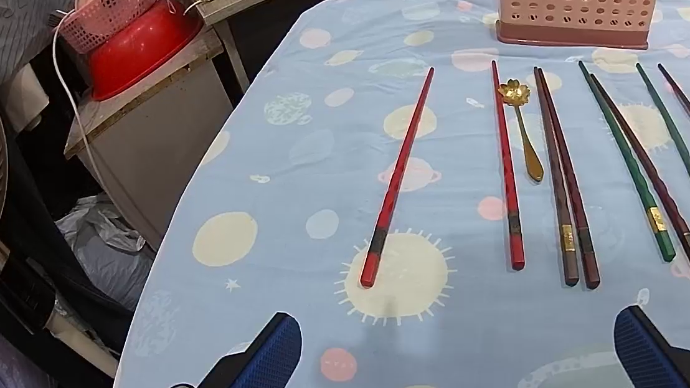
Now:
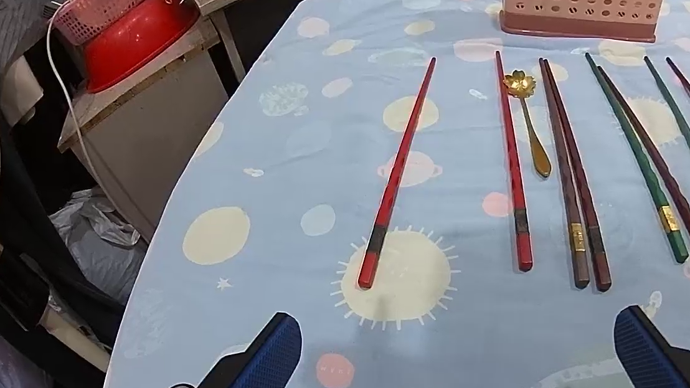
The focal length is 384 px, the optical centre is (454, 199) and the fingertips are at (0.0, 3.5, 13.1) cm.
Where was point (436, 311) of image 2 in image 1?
[434, 308]
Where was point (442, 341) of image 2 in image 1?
[441, 337]
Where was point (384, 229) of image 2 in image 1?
[384, 231]
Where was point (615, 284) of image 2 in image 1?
[603, 282]
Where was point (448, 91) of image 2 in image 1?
[446, 100]
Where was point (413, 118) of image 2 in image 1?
[412, 126]
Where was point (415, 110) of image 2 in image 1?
[414, 118]
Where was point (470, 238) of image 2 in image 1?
[466, 239]
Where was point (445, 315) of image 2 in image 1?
[443, 312]
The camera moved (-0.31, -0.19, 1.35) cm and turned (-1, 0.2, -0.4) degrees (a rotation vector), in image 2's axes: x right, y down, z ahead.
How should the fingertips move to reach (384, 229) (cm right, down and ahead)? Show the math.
Match in image 1: (384, 231)
Lens distortion: small
Without the rotation = (384, 231) rotated by (1, -0.2, 0.4) degrees = (383, 224)
Shift in y = 224 − 229 = -5 px, too small to triangulate
Estimated depth ≈ 23.3 cm
Right of the camera = (x − centre x) × depth / focal length = (384 − 454) × 23.3 / 384 = -4.2 cm
Down from the camera = (y − centre y) × depth / focal length = (229 − 199) × 23.3 / 384 = 1.8 cm
From the fingertips = (right, down, depth) − fingertips = (-4.2, 1.8, 23.3) − (0.0, 3.5, 13.1) = (-4.2, -1.7, 10.2) cm
Is that point where the fingertips would close? no
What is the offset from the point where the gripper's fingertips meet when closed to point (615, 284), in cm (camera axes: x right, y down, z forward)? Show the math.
Match in image 1: (603, 282)
Lens distortion: too large to triangulate
Estimated depth ≈ 20.0 cm
Right of the camera ≈ 9.1 cm
Down from the camera ≈ 4.8 cm
From the fingertips = (right, down, depth) − fingertips = (9.1, 4.8, 20.0) − (0.0, 3.5, 13.1) = (9.1, 1.3, 6.9) cm
Is that point where the fingertips would close? no
